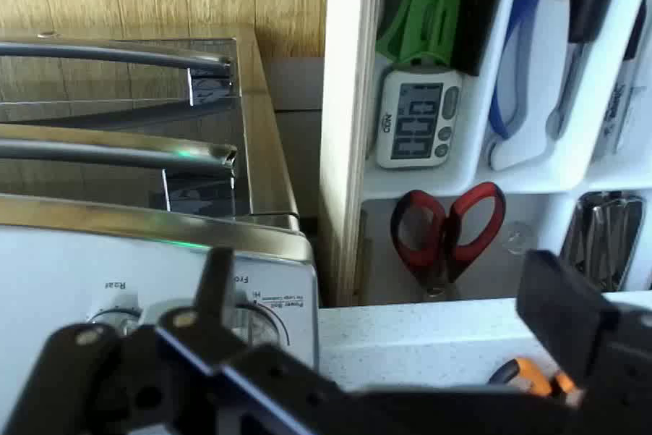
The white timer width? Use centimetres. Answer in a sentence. My estimate is 6.1 centimetres.
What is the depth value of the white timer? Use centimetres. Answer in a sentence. It's 41.8 centimetres away.
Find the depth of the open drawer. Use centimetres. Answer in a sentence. The open drawer sits about 40.9 centimetres away.
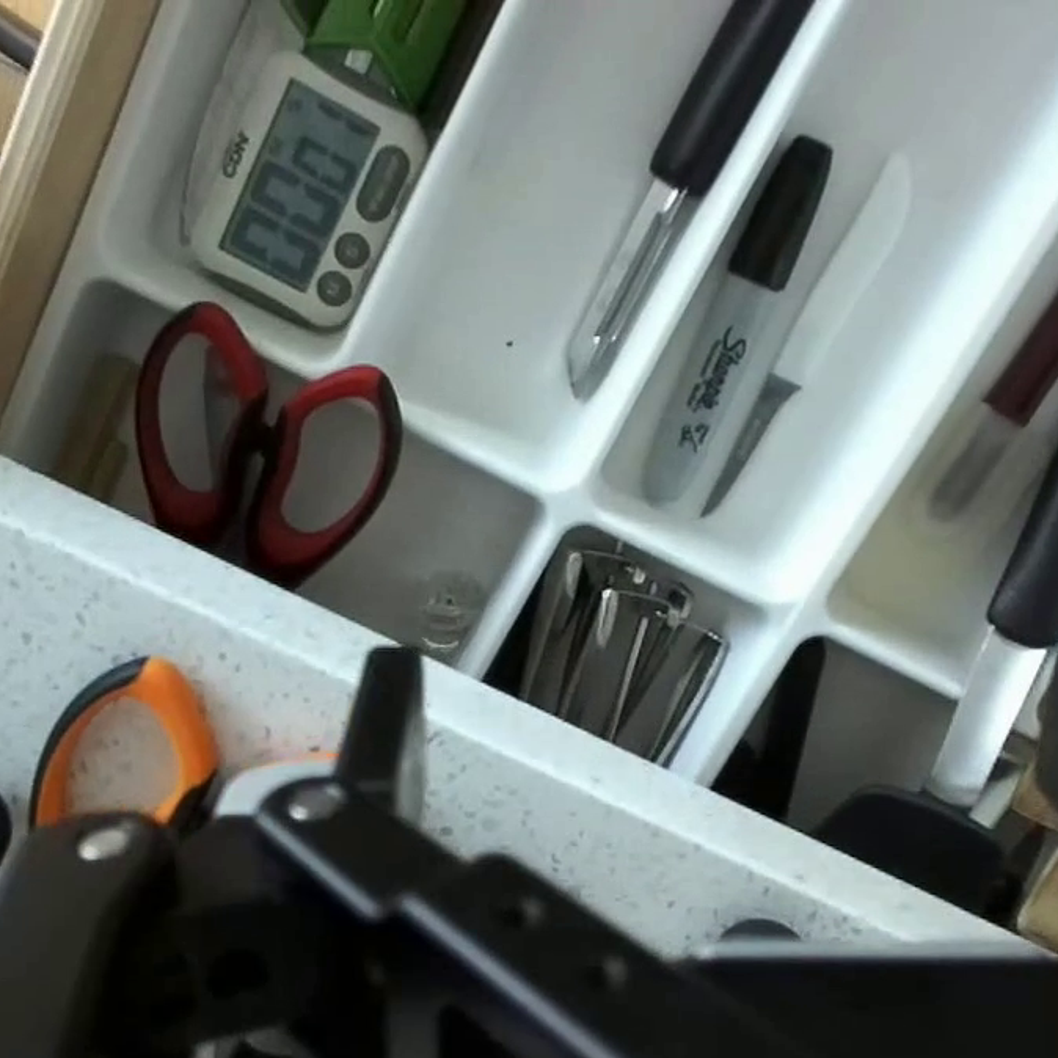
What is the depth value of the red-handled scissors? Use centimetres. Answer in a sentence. It's 40.5 centimetres away.
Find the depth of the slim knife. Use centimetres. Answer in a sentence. The slim knife sits about 41.8 centimetres away.
